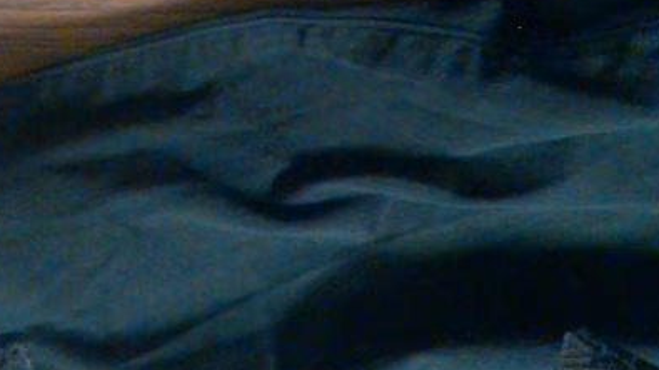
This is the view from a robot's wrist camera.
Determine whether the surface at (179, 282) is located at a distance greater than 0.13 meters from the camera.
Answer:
yes
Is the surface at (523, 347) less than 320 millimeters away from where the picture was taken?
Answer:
yes
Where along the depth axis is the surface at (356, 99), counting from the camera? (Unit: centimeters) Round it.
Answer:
19
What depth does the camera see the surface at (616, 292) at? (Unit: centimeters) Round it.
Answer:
22
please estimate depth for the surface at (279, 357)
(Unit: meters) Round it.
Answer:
0.23
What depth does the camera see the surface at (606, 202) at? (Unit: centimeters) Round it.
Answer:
21
